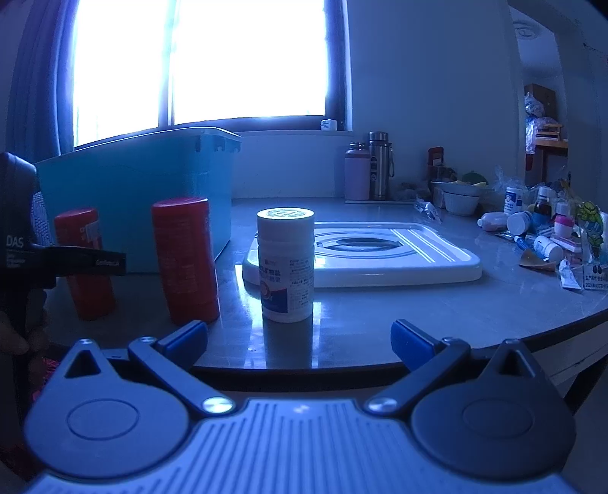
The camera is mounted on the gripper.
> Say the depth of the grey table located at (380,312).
Depth: 24.8 cm.
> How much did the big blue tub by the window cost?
Can't tell from the photo.
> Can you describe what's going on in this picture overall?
A gripper with open jaws faces a shiny tabletop near a bright window. On the table are red containers, a white bottle, a white tray-like item and a large blue tub, with flasks, bowls and a clutter of small items further back and to the right. A hand holding a dark device is partly visible at the left edge.
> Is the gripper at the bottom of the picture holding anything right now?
No, its jaws are open and empty.
